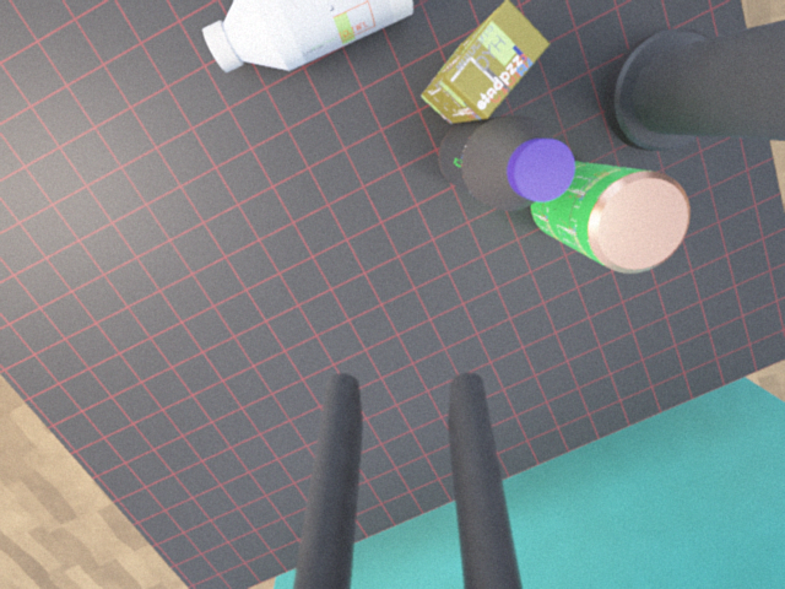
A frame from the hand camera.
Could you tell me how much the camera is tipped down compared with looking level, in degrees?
71
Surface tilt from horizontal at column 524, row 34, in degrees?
0
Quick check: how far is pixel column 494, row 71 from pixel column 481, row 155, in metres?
0.044
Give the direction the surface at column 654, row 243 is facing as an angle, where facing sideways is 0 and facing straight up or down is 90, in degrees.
90
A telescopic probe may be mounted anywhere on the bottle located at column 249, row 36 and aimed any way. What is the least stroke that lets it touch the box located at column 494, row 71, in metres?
0.041
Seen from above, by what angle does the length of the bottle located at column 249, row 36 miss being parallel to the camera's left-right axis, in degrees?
23
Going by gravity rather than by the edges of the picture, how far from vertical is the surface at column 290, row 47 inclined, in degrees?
43
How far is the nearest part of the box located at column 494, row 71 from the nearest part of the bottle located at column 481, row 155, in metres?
0.004
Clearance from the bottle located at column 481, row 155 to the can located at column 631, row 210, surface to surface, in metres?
0.034
